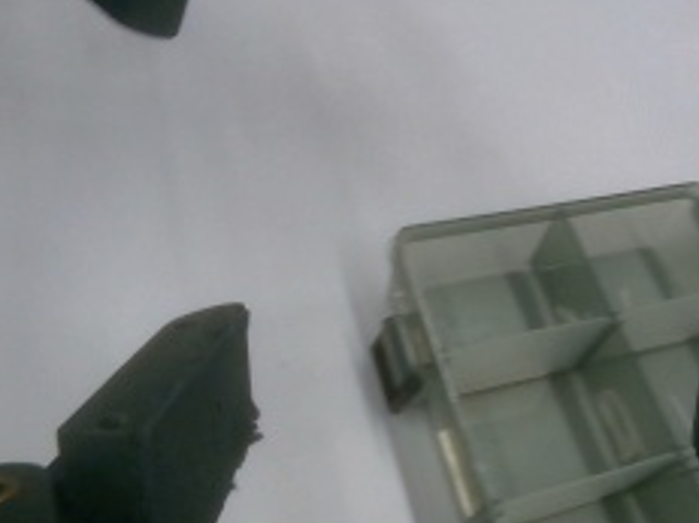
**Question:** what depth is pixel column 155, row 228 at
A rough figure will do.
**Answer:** 0.27 meters

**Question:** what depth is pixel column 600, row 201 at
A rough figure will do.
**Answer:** 0.24 meters

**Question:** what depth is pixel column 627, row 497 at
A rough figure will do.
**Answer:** 0.22 meters

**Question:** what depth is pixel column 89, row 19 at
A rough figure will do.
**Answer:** 0.33 meters

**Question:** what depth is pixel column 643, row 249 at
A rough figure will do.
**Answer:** 0.28 meters

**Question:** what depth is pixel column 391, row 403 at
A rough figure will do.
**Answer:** 0.22 meters

